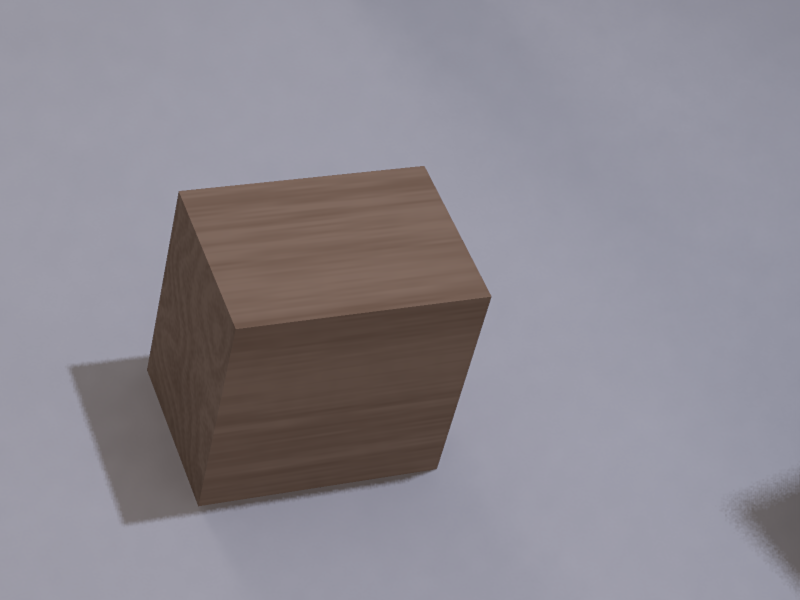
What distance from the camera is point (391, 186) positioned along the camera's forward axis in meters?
0.587

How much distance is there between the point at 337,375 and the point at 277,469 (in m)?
0.034

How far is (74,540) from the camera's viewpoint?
571 millimetres

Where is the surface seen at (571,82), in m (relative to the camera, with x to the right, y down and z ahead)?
(0.054, -0.068, 0.735)

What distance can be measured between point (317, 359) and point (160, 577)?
6.6 centimetres

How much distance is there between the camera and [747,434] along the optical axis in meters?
0.641

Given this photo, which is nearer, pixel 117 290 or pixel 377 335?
pixel 377 335

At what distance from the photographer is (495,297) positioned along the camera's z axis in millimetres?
660

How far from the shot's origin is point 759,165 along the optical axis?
2.377 ft

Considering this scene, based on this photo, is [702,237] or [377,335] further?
[702,237]

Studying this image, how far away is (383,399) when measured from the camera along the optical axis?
0.581 metres

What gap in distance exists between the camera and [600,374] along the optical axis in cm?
64.7

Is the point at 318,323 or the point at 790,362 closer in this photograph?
the point at 318,323

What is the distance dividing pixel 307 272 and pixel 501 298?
0.371 ft

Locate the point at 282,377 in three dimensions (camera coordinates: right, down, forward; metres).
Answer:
(-0.028, 0.018, 0.560)

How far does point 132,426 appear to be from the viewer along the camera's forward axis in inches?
23.63

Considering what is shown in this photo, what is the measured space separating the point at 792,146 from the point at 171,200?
20.2 centimetres
